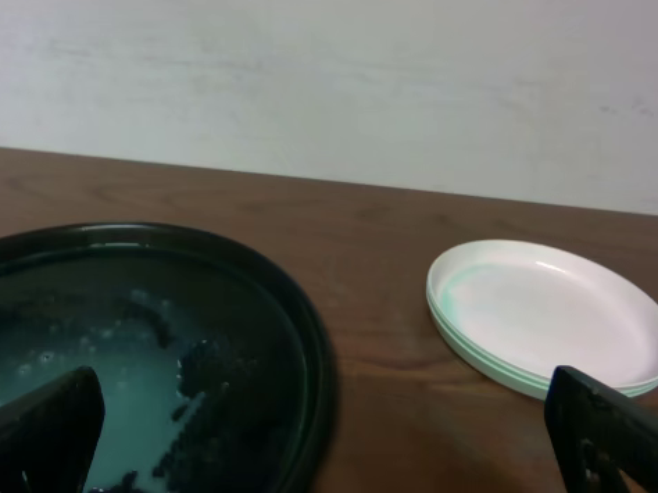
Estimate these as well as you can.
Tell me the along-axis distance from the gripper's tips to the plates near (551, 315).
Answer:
The plates lie ahead of the gripper tips, along the gripper axis, by 25.1 centimeters.
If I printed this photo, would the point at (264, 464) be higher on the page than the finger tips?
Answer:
No.
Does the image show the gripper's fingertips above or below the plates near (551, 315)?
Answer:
The gripper's fingertips appear below the plates near (551, 315) in the image.
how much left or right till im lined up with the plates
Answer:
The horizontal offset in the image from the tool tip to the plates is 19.9 centimeters right.
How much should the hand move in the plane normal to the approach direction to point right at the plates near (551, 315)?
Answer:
Aligning the claw with the plates near (551, 315) in gripper coordinates takes 19.9 centimeters right and 14.5 centimeters down.
